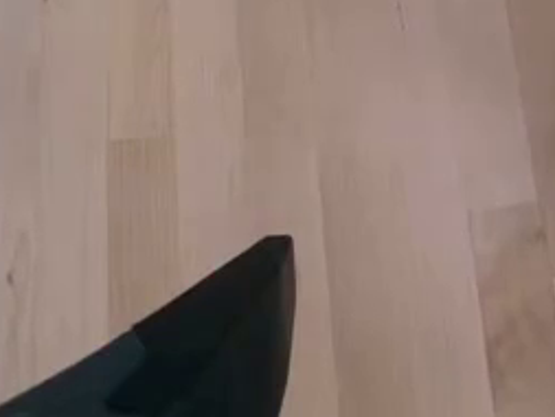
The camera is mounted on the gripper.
Straight-line distance, the surface at 152,308 to the surface at 481,301: 209 mm.
In the real scene, the surface at 352,205 and the surface at 553,77 are separated by 161 mm, point to point.
The distance between the lens and the surface at 553,77 is 456 mm.
The surface at 231,415 and the surface at 262,404 are 11 mm apart.
Measured from the camera, the farther of the surface at 262,404 and the surface at 97,205 is the surface at 97,205.
Measured from the camera, the surface at 152,308 is 481 mm away.
